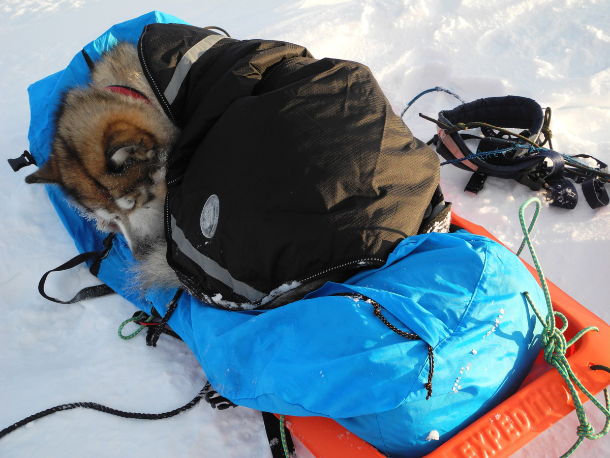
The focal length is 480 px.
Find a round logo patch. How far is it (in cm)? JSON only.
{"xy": [210, 216], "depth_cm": 85.8}
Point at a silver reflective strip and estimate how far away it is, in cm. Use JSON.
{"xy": [211, 265], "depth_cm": 87.8}
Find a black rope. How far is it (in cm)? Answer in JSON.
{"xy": [397, 332], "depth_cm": 68.2}
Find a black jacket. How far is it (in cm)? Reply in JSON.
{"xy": [280, 163], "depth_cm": 80.8}
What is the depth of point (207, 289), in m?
0.907
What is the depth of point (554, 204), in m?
1.240
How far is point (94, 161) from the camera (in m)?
0.910
